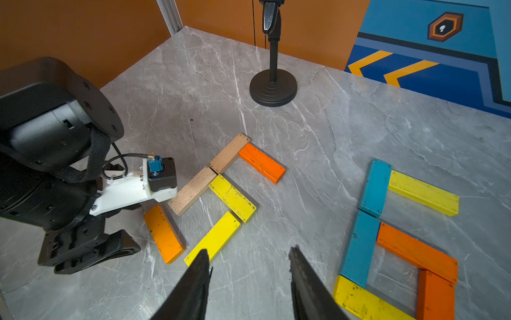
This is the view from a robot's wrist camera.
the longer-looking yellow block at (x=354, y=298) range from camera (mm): 221
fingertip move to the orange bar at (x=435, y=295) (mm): right by 223, down by 148, forward by 63
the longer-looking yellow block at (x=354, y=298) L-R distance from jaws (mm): right by 128
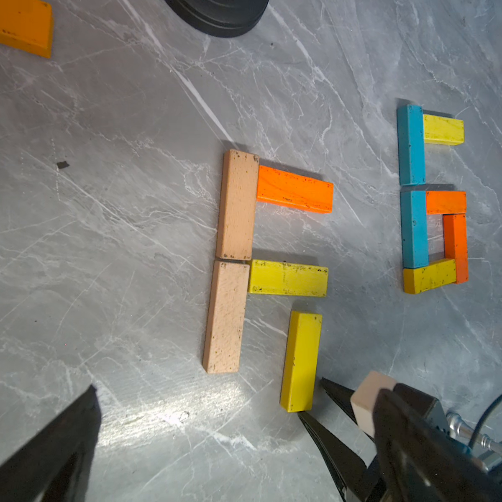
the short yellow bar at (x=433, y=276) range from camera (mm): 360
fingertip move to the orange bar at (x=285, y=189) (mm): right by 44, up by 14, forward by 196
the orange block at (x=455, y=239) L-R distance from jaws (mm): right by 296
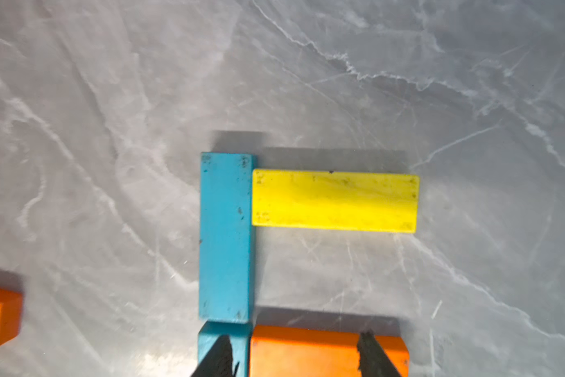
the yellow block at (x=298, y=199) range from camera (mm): 151
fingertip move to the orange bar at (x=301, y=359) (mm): right by 2, down by 62, forward by 39
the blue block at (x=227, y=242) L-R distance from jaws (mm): left by 40
